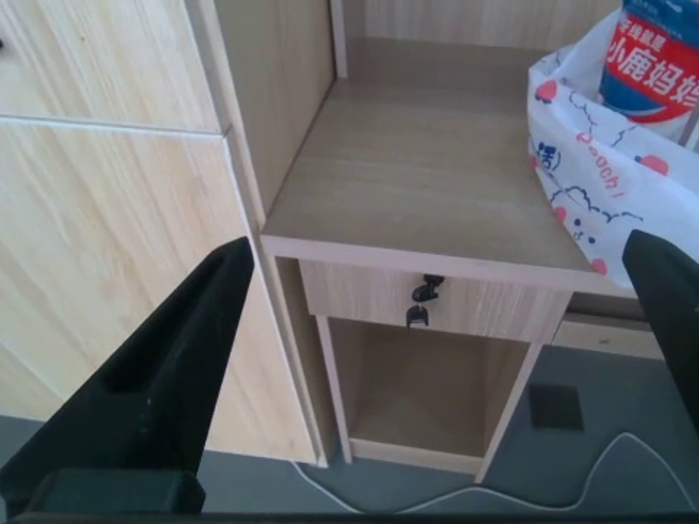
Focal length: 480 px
<question>Which of these is closer to the viewer: the point at <661, 384> or the point at <159, 140>?</question>
<answer>Pretty sure it's the point at <159, 140>.</answer>
<question>How far away from the viewer does the point at <310, 69> sit? Report lengths in cm.</question>
<answer>That's 55.4cm.</answer>
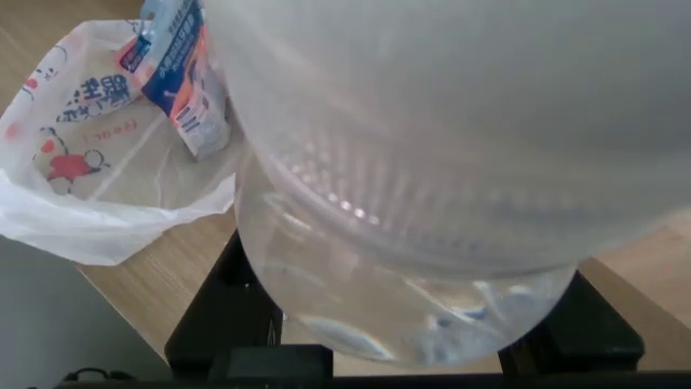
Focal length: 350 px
<question>How far away from the viewer does the point at <613, 281> sit? Report lengths in cm.</question>
<answer>That's 44.8cm.</answer>
